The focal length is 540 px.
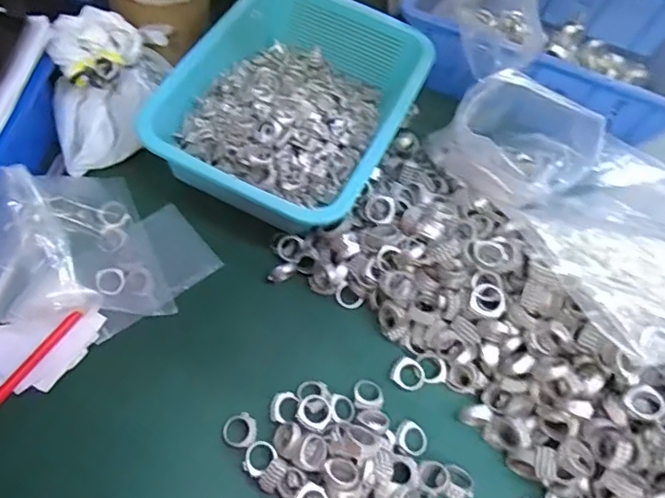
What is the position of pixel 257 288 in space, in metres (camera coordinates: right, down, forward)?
(-0.066, 0.034, 0.452)

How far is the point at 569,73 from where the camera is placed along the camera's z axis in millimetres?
556

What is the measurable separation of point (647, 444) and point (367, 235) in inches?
9.18

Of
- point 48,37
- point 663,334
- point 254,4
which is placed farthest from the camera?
point 254,4

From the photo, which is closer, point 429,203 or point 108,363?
point 108,363

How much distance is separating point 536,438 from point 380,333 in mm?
133

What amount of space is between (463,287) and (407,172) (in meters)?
0.13

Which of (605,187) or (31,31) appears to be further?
(605,187)

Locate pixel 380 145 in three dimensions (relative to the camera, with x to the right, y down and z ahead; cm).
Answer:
(3.8, -8.8, 47.1)

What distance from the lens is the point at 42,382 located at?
37.0 centimetres

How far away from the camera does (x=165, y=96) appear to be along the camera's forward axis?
0.45 meters

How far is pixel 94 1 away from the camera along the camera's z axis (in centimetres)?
49.7

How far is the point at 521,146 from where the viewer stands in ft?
1.73

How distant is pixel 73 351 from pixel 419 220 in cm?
29.1

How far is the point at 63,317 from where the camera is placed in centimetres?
38.7

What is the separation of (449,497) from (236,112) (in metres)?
0.34

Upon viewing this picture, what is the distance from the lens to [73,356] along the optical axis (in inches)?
15.10

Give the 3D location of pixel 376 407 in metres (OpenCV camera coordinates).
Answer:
(0.031, 0.120, 0.410)

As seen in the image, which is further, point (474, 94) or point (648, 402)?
point (474, 94)

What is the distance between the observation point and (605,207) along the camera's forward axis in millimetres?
536

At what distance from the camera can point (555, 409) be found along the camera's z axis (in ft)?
1.35

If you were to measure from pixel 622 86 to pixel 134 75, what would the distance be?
0.45 m

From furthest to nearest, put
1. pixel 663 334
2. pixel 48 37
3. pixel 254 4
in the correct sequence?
pixel 254 4
pixel 48 37
pixel 663 334
